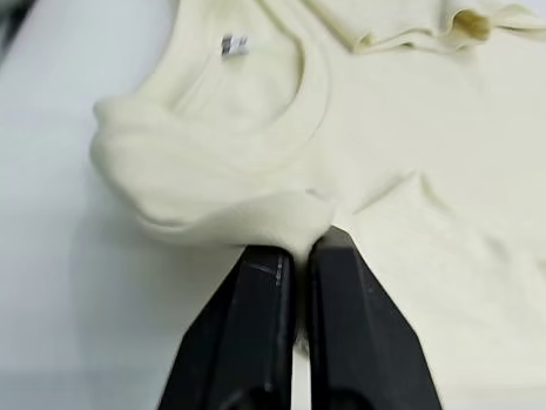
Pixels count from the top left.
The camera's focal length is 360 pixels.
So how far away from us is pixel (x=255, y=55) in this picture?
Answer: 20.3 cm from the camera.
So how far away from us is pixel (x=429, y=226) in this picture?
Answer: 17.4 cm from the camera.
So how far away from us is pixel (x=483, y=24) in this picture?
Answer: 26.9 cm from the camera.
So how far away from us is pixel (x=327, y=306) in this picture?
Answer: 6.3 cm from the camera.
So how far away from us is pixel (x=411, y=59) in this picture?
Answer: 24.5 cm from the camera.
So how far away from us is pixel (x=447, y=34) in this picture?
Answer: 26.2 cm from the camera.
